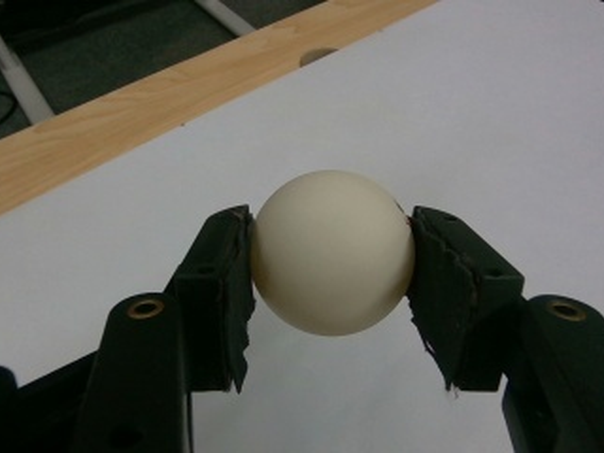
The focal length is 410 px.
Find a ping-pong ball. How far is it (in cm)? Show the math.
Location: (316, 295)
Endpoints: (251, 252), (414, 252)
Span in the image = 414 - 251 = 163 px
True span: about 3.7 cm
Distance from the camera = focal length * true span / span in the image = 410 * 3.7 / 163 = 9.3 cm
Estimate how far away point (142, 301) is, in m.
0.074
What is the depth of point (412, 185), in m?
0.252
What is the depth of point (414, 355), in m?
0.190
